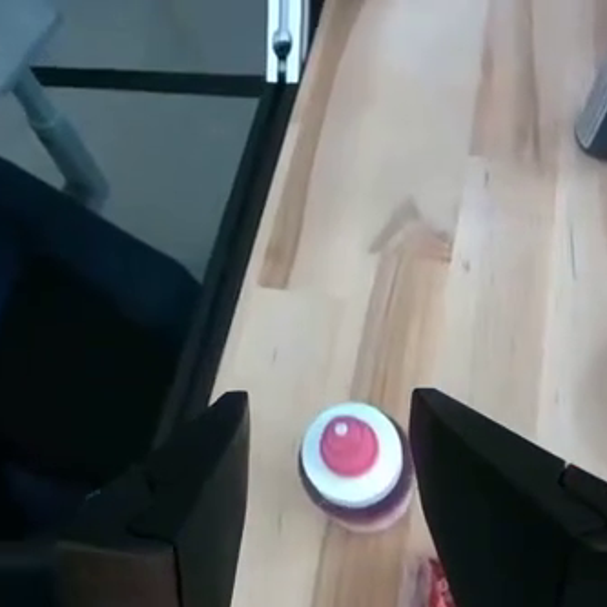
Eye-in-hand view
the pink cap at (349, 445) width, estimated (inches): 0.6
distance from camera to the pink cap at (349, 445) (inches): 6.0
